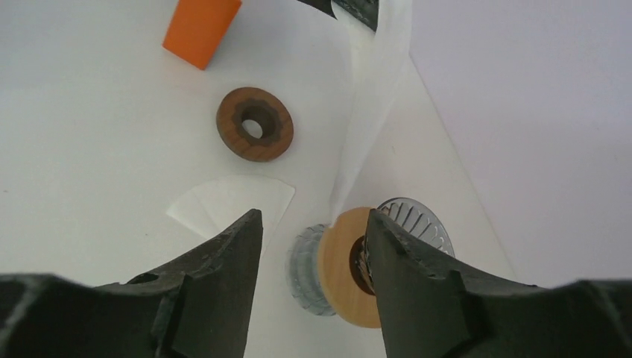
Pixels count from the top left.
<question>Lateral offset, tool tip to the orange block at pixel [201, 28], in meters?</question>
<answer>Something like 0.128 m left.</answer>
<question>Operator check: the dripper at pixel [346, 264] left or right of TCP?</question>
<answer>Right.</answer>
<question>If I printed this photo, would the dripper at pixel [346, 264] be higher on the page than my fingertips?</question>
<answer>No.</answer>
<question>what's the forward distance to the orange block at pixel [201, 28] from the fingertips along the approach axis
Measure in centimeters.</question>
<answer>Looks like 27.3 cm.</answer>
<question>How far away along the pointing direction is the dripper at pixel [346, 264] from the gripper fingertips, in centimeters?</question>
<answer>Something like 5.0 cm.</answer>
